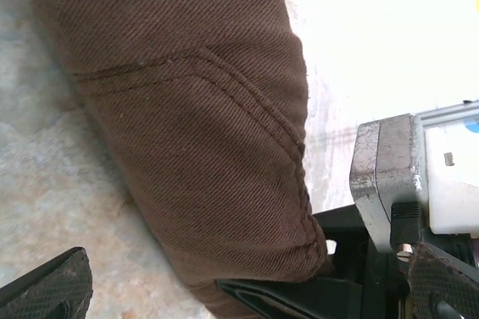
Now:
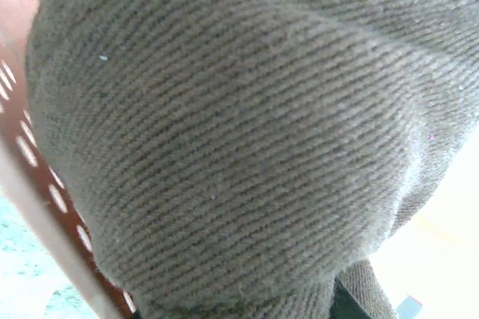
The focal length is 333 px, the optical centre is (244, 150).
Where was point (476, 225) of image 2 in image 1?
[432, 48]
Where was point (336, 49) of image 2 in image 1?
out of view
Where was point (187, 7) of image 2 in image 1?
out of view
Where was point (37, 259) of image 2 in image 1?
out of view
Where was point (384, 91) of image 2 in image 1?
out of view
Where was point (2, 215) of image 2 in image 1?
out of view
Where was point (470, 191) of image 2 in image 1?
out of view
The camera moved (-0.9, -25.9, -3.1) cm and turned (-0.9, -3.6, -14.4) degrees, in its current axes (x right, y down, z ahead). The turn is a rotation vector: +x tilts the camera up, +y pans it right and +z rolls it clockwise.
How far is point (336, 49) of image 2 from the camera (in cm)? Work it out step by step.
Match in image 1: out of view, so can't triangulate
Depth ≈ 5.6 cm
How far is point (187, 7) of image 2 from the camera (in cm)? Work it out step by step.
Match in image 1: out of view, so can't triangulate
Depth ≈ 5.4 cm
